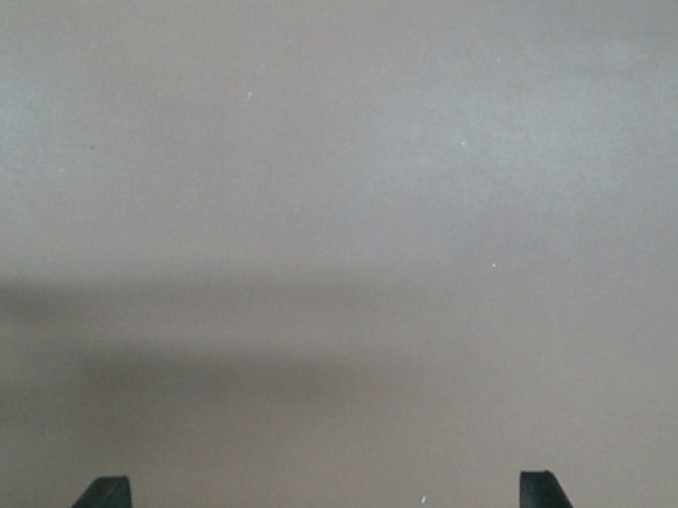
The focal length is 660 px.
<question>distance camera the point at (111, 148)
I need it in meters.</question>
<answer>About 0.607 m</answer>
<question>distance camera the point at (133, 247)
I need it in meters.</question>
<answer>About 0.614 m</answer>
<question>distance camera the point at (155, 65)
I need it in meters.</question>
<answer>About 0.595 m</answer>
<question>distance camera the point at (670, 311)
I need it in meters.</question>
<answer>About 0.566 m</answer>
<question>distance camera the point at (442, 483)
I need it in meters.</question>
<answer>About 0.605 m</answer>
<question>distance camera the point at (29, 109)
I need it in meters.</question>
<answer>About 0.612 m</answer>
